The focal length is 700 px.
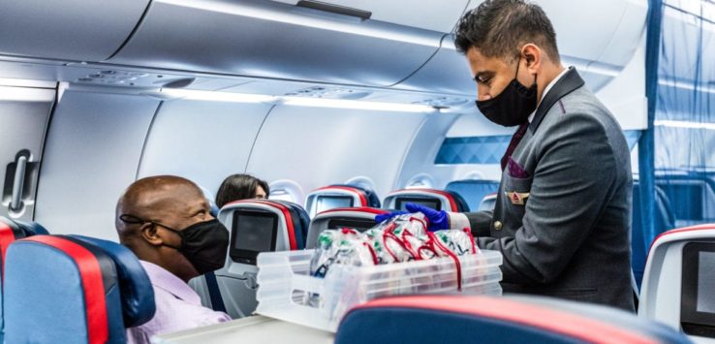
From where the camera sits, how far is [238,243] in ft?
15.1

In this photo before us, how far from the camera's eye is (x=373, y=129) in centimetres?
873

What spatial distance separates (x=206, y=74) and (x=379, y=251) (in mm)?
3865

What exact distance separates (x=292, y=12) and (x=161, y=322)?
8.86 ft

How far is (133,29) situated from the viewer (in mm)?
3896

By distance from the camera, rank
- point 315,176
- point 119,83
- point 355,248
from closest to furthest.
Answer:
point 355,248 < point 119,83 < point 315,176

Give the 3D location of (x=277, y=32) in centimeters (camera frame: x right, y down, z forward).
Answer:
(-51, -88, 446)

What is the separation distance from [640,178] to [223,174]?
402cm

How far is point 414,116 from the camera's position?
912cm

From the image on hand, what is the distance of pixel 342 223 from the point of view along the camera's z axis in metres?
3.86

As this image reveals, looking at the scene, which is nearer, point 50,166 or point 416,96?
point 50,166

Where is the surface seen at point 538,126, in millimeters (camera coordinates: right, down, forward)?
(517, -130, 2016)

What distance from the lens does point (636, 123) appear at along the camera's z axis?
6.78 metres

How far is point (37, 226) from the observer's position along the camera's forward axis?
3.54 m

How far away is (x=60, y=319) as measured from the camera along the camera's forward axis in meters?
1.77

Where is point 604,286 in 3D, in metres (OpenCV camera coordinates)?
(0.67, 0.31, 1.90)

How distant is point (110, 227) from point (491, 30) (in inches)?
194

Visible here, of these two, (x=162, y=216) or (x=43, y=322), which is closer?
(x=43, y=322)

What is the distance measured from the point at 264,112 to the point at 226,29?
321 centimetres

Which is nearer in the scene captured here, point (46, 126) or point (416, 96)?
point (46, 126)

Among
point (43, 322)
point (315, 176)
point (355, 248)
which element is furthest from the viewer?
point (315, 176)

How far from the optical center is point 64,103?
17.8 feet

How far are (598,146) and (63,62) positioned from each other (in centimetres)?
351
